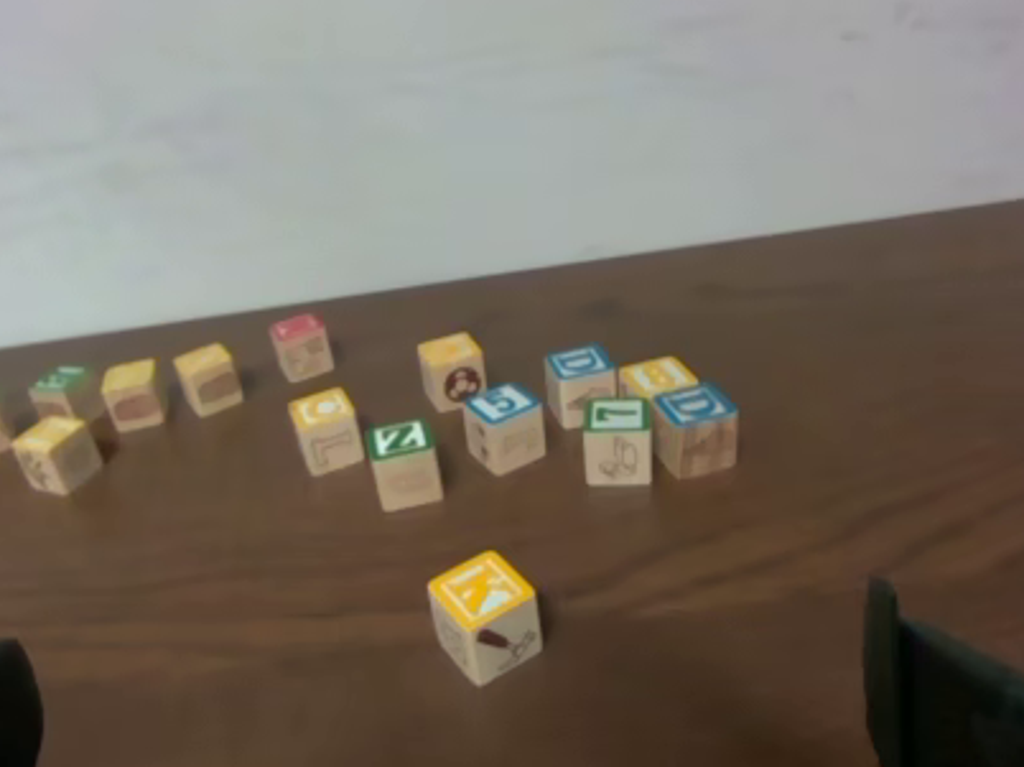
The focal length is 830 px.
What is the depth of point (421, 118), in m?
0.554
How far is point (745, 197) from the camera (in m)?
0.590
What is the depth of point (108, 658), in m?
0.340
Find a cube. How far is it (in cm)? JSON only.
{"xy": [403, 459], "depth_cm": 38.2}
